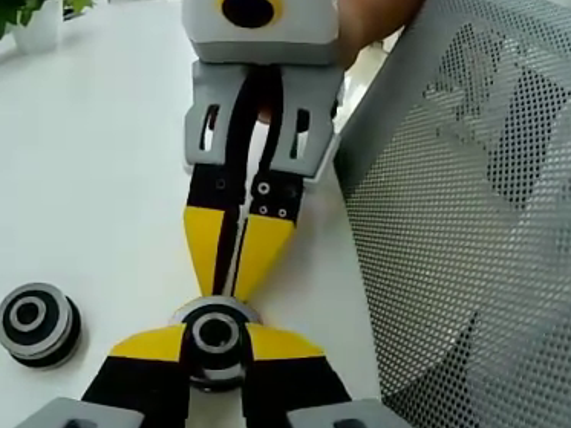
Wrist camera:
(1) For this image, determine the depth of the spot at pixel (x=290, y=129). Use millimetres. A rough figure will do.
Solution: 153 millimeters
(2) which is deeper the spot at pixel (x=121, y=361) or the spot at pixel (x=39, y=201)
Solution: The spot at pixel (x=39, y=201)
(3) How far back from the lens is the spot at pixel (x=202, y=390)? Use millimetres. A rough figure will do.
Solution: 122 millimeters
